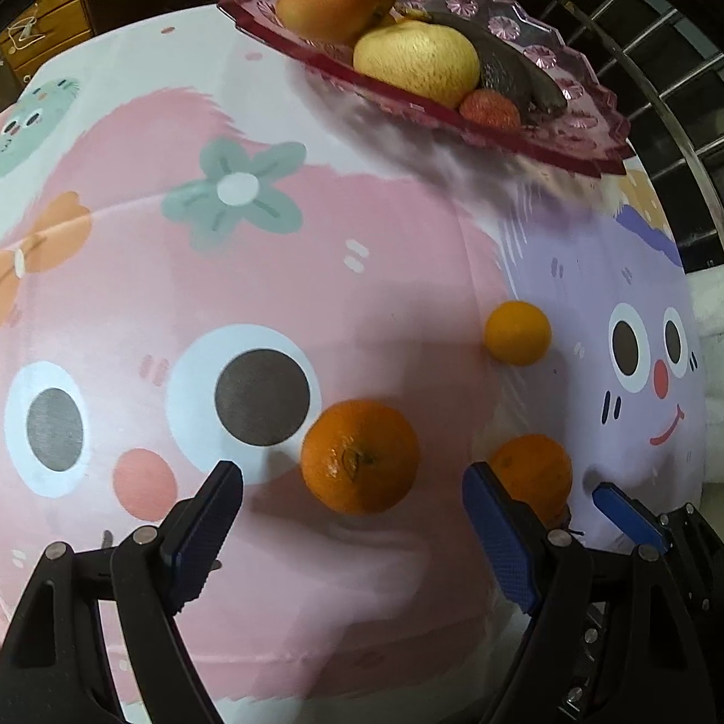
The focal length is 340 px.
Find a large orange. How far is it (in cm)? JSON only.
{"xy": [360, 457], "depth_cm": 11.0}
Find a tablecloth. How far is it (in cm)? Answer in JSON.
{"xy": [295, 268], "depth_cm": 14.7}
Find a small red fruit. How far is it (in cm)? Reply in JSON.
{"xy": [490, 109], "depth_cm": 11.8}
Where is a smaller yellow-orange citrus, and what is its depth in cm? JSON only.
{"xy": [518, 333], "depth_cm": 13.7}
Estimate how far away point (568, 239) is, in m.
0.182
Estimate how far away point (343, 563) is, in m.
0.142
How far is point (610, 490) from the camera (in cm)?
13.6
